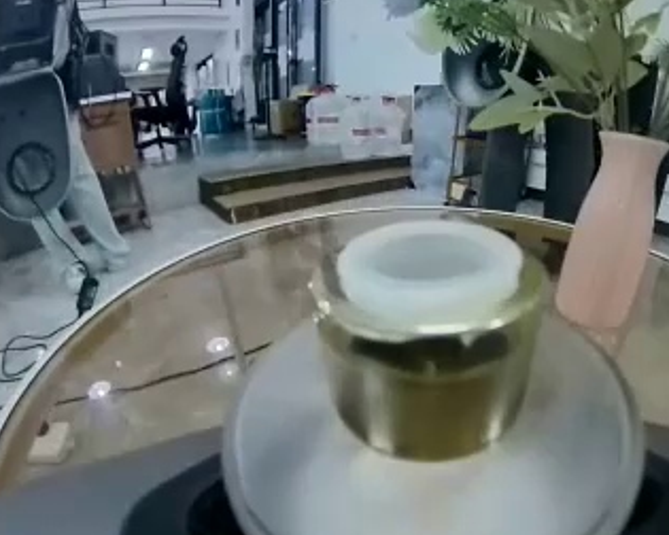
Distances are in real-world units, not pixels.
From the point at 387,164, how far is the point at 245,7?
208.24 inches

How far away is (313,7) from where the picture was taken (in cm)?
393.0

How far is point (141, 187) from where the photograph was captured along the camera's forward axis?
6.079ft

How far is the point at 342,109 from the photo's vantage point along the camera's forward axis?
101.42 inches

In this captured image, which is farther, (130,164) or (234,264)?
(130,164)

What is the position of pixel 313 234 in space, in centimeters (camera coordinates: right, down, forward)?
(-2.6, -4.0, 39.6)

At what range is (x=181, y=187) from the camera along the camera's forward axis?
7.014ft

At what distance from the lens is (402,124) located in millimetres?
2700

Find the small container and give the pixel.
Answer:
(430, 353)

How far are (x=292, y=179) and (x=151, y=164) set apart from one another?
102.4cm

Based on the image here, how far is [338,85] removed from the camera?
11.667 feet

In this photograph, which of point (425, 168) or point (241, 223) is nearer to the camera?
point (241, 223)

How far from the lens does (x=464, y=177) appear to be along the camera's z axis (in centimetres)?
189.1

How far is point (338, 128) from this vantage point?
267.3 cm

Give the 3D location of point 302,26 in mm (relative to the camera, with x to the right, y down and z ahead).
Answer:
(-649, -3607, 4226)

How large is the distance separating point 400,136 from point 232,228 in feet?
5.924

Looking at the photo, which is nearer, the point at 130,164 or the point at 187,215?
the point at 130,164

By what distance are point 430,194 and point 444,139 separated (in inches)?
16.30
